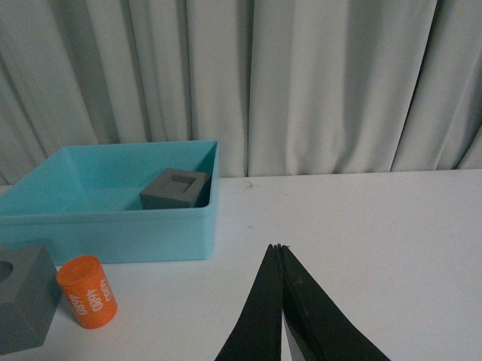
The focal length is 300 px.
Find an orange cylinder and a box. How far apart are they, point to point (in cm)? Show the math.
Orange cylinder: at (80, 277), depth ≈ 32.8 cm
Box: at (76, 206), depth ≈ 59.6 cm
Offset across the image ≈ 16.4 cm
Depth offset = 59.6 - 32.8 = 26.8 cm
Total distance = √(offset across the image² + depth offset²) = √(16.4² + 26.8²) = 31.4 cm
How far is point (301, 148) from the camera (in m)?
0.646
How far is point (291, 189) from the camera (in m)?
0.628
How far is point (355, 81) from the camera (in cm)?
56.6
